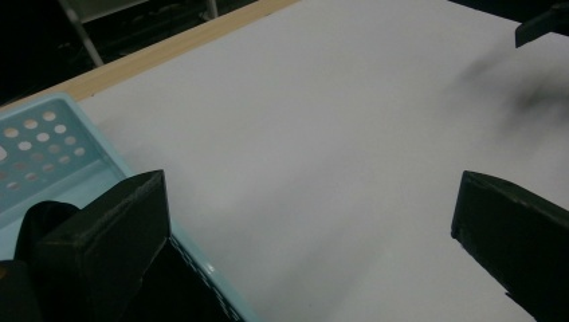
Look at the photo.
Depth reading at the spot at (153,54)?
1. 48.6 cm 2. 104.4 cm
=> 1
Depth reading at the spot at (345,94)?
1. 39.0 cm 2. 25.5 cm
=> 1
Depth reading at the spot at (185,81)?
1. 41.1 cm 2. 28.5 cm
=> 1
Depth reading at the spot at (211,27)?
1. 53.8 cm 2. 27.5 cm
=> 1
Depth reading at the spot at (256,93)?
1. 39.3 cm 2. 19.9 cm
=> 1
